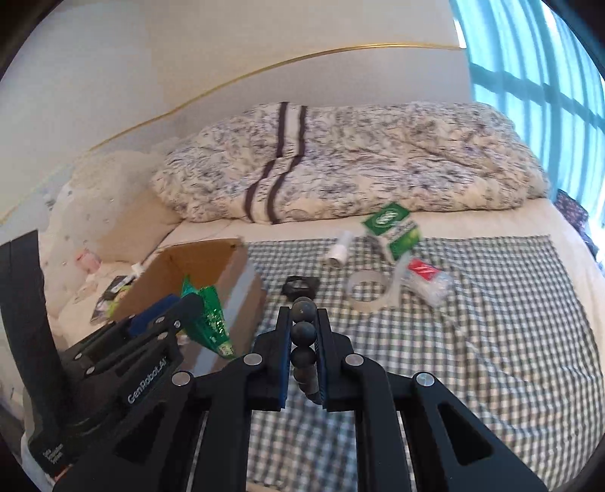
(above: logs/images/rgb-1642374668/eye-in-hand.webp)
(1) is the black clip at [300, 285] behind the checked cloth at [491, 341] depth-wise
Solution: yes
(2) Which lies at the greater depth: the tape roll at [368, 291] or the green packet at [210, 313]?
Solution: I think the tape roll.
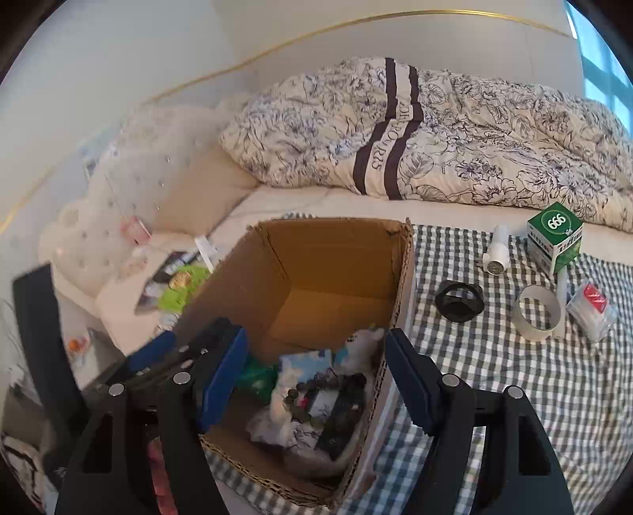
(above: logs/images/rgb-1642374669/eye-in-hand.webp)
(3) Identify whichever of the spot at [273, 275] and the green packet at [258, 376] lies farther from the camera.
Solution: That's the spot at [273, 275].
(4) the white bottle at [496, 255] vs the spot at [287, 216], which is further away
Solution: The spot at [287, 216] is the more distant one.
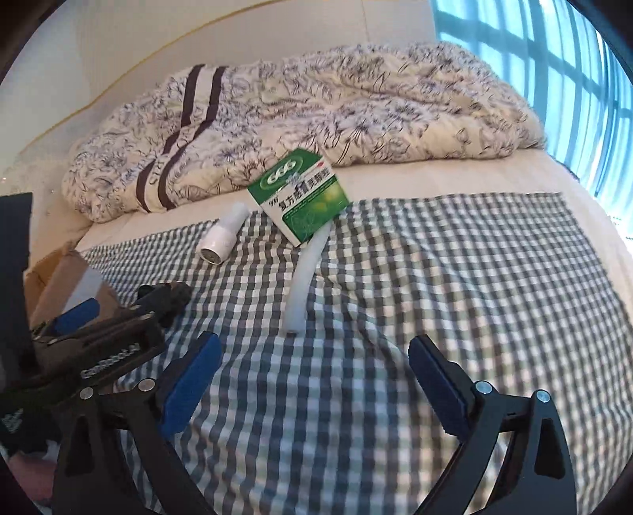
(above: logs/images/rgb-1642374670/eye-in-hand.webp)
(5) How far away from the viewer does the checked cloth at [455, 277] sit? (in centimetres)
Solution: It's roughly 21.9 cm from the lens.
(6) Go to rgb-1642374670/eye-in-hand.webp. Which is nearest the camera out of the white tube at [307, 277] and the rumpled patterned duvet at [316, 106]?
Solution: Pretty sure it's the white tube.
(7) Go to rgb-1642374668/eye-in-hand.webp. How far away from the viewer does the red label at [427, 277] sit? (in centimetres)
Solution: About 34.0 cm from the camera.
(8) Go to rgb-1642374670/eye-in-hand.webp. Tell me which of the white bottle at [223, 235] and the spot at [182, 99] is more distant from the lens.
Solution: That would be the spot at [182, 99].
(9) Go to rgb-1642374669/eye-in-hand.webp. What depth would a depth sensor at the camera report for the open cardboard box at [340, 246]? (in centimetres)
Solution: 31.7 cm.
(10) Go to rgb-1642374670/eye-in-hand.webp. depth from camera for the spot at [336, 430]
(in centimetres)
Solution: 16.0 cm or so.
